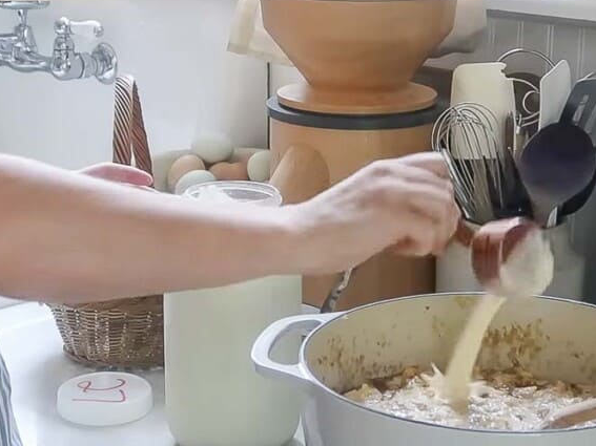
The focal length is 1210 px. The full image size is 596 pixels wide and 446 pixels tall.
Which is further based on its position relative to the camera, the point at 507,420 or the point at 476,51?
the point at 476,51

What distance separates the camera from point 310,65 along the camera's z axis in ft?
3.90

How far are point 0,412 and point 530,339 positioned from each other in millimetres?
422

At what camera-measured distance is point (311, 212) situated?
0.65 metres

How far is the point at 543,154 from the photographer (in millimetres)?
1000

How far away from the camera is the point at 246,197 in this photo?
40.7 inches

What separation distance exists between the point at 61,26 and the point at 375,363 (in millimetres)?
839

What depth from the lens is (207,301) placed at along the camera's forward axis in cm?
97

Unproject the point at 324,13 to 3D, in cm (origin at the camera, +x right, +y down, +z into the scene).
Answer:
(2, -20, 113)

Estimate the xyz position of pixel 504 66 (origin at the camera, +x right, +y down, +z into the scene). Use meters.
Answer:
(0.19, -0.15, 1.14)

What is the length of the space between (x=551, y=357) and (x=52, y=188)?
514 mm

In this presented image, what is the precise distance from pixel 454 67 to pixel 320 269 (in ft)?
2.28

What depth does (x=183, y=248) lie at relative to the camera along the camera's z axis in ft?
1.97

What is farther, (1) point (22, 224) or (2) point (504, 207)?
(2) point (504, 207)

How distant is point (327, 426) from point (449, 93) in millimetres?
599

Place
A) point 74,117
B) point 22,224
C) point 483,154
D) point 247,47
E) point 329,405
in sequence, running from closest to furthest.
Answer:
point 22,224
point 329,405
point 483,154
point 247,47
point 74,117

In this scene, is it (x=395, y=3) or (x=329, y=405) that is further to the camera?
(x=395, y=3)

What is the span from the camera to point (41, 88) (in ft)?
6.45

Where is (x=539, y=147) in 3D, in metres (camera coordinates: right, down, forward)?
(0.20, -0.06, 1.00)

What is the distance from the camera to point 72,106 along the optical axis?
1.92 metres

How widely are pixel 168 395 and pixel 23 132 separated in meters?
1.11

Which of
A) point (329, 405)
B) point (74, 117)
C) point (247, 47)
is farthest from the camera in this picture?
point (74, 117)

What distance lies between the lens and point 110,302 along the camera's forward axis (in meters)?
1.14
